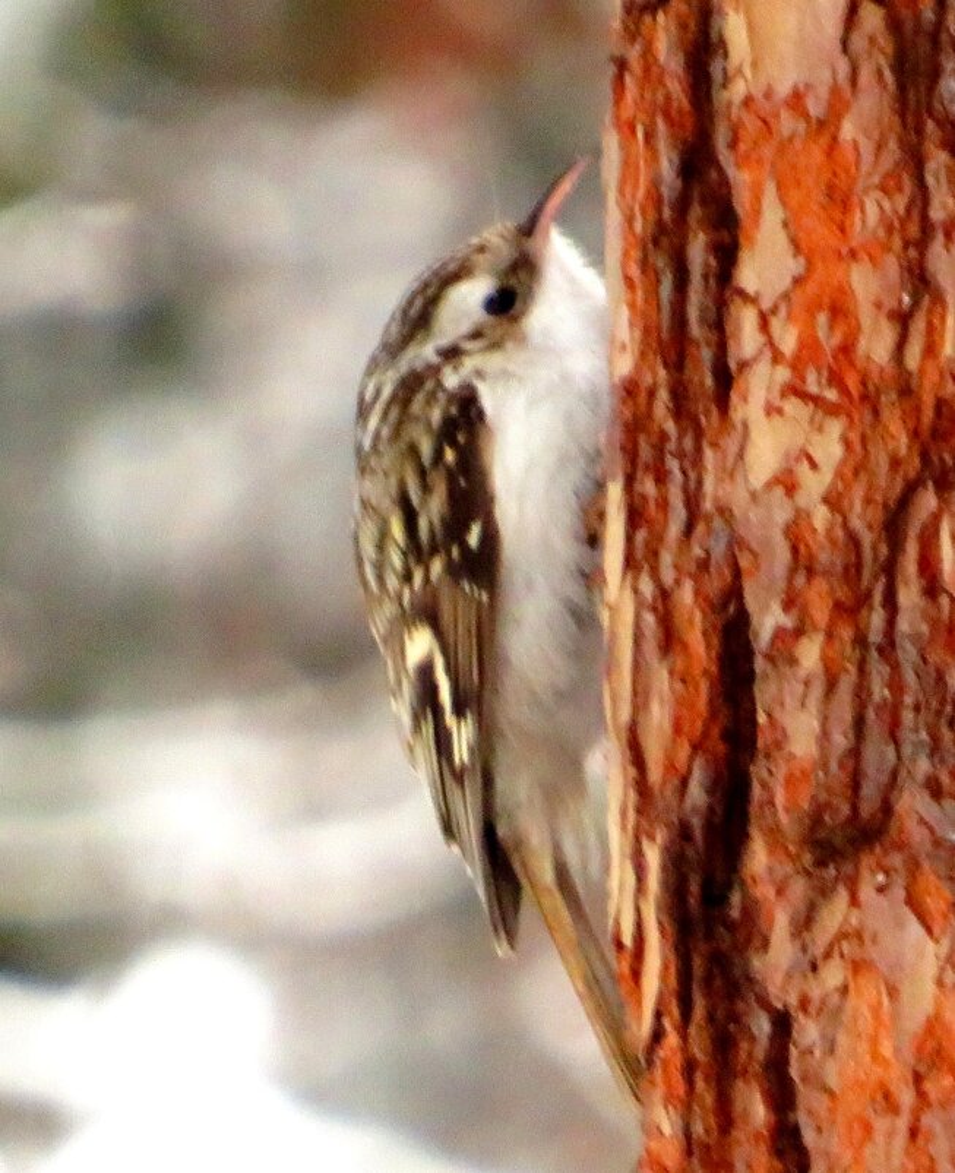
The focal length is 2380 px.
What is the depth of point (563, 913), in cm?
31.2
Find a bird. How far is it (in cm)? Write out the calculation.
Pixel: (500, 576)
Opposite edges: (471, 240), (625, 1088)
Apparent size = √((625 − 471)² + (1088 − 240)²) = 862 px
Physical size ≈ 11.2 cm
Distance from the camera = focal length × physical size / apparent size = 2380 × 11.2 / 862 = 30.9 cm
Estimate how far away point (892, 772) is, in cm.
21.9
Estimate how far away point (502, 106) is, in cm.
36.0
